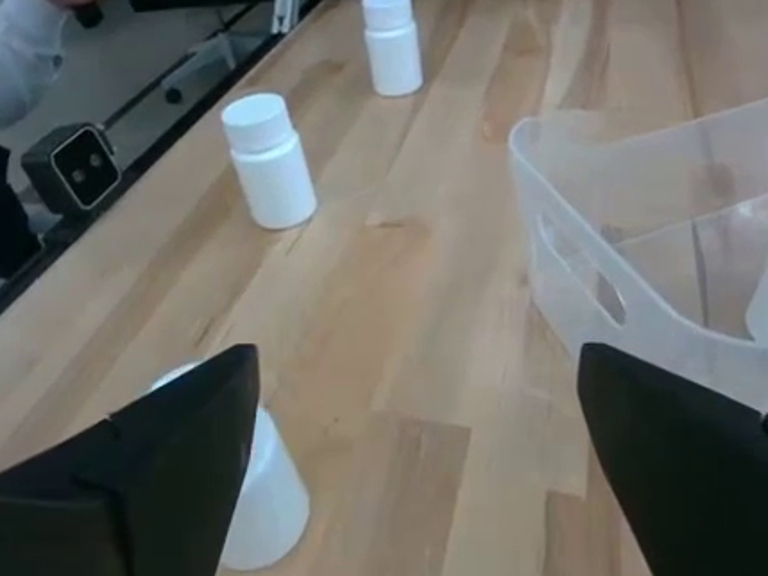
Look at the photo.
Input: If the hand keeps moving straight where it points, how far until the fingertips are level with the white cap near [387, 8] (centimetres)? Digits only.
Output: 37.3
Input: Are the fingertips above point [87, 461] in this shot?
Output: yes
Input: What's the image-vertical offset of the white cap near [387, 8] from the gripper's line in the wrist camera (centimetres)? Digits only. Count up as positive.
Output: +9.0
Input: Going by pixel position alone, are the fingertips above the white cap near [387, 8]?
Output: no
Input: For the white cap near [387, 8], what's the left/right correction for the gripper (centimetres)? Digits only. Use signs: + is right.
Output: -0.5
